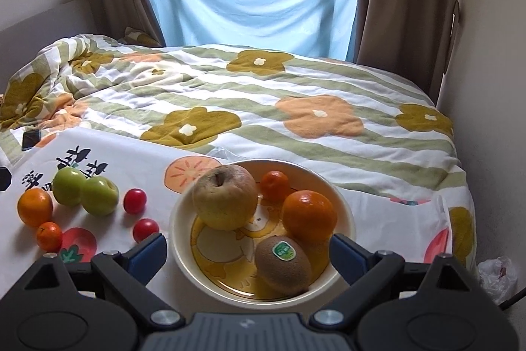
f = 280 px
Distance, the cream bowl at x=344, y=203 to the small tangerine at x=49, y=236? Answer in cm.
36.9 cm

How wide is the yellowish apple at x=225, y=197, so I know how far to open the claw? Answer in cm.
7.0 cm

Measure how far the yellowish apple at x=225, y=197 and the kiwi at x=282, y=265 are from each other. Answer in cm.
8.8 cm

